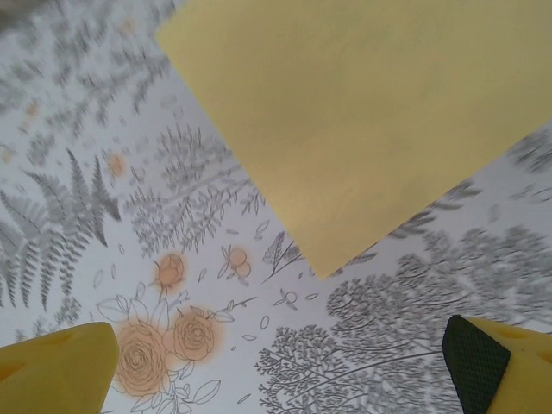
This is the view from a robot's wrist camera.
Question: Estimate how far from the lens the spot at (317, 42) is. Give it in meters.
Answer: 0.181 meters.

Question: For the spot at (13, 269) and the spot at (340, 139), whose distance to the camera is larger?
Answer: The spot at (13, 269).

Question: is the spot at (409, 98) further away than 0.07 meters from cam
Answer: Yes.

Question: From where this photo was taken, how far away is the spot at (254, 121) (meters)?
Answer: 0.190 meters.

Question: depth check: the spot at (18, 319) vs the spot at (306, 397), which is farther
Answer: The spot at (18, 319).

